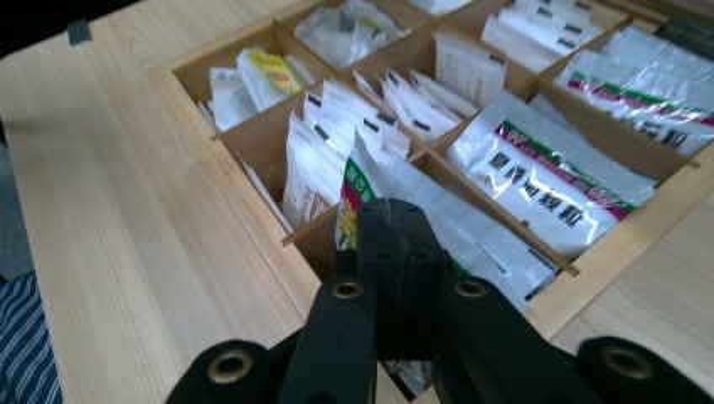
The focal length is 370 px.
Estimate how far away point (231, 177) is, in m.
0.156
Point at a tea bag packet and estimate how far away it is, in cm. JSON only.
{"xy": [652, 98], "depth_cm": 15.7}
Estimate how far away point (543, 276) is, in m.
0.114
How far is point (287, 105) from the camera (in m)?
0.181
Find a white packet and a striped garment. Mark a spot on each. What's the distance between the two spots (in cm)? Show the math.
White packet: at (551, 194), depth ≈ 13.9 cm
Striped garment: at (21, 300), depth ≈ 27.7 cm
Difference across the image ≈ 33.9 cm
Depth difference = 27.7 − 13.9 = 13.8 cm
Total distance = √(difference across the image² + depth difference²) = √(33.9² + 13.8²) = 36.6 cm
